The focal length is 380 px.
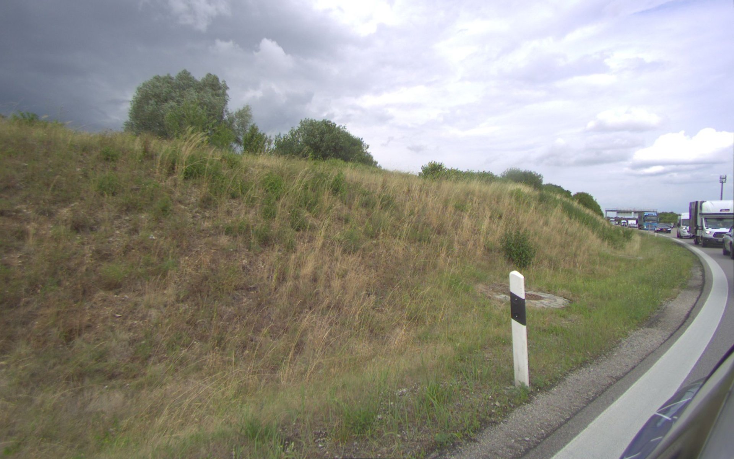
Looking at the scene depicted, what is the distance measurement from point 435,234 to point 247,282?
600cm

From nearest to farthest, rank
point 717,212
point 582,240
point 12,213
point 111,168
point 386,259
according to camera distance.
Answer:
point 12,213
point 111,168
point 386,259
point 582,240
point 717,212

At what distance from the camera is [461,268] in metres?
9.17

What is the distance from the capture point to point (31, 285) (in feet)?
15.0

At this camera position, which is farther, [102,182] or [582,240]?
[582,240]

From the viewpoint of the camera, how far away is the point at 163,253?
5797 millimetres

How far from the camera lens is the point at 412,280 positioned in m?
7.95

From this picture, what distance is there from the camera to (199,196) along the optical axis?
723 centimetres

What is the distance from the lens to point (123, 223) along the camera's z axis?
6.06 meters

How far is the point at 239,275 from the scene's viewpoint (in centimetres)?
609

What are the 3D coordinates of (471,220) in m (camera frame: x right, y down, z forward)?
(3.92, -0.15, 13.56)

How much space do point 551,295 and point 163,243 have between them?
25.5 feet

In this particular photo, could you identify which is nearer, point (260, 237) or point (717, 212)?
point (260, 237)

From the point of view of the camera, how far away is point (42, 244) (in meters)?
4.96

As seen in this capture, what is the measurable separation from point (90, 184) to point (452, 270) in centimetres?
745

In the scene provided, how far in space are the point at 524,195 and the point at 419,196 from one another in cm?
1224

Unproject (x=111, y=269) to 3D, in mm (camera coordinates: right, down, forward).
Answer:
(-3367, 573, 5089)

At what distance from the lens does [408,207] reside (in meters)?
11.6

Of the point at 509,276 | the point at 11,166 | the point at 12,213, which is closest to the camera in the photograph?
the point at 12,213

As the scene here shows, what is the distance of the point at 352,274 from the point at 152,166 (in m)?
4.35

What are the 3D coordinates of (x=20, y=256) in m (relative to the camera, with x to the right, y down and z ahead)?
(-4.32, 0.39, 4.80)

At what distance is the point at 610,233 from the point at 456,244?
20.5 meters

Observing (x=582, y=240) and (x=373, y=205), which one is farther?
(x=582, y=240)
